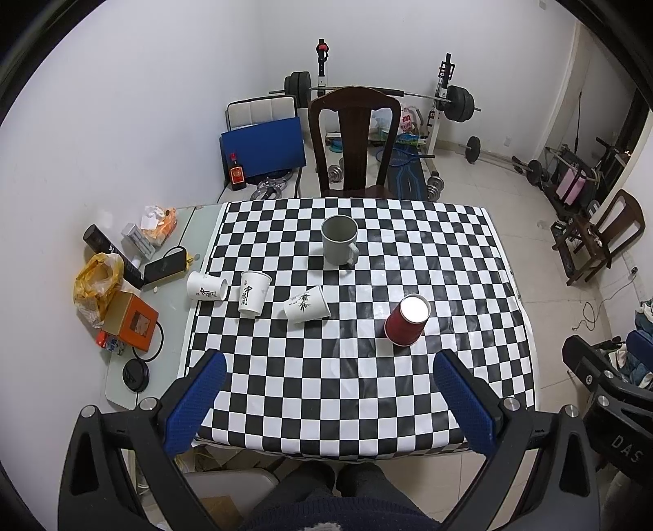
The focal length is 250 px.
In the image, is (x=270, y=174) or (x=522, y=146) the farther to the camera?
(x=522, y=146)

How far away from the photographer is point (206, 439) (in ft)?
1.44

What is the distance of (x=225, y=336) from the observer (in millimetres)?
566

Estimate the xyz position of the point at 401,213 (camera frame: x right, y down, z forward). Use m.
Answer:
(0.233, -0.199, 0.756)

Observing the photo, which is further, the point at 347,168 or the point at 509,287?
the point at 347,168

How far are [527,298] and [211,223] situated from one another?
77.21 inches

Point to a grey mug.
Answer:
[340,240]

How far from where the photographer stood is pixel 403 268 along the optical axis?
2.144ft

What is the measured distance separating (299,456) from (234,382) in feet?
0.74

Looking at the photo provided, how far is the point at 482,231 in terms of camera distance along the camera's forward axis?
28.43 inches

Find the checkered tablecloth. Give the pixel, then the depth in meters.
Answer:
(347, 368), 0.526 meters

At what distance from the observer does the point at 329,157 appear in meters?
2.23

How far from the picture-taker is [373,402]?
0.48 metres

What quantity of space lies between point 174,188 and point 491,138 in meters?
3.04

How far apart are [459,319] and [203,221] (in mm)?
844

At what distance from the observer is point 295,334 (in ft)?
1.87

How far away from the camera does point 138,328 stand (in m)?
0.51

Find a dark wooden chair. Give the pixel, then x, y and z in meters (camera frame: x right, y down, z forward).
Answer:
[353,143], at (0.125, -0.651, 1.106)

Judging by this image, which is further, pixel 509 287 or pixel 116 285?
pixel 509 287

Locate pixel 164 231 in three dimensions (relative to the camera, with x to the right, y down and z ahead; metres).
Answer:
(-0.553, -0.152, 0.709)

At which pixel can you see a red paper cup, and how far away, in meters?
(406,321), 0.467 meters
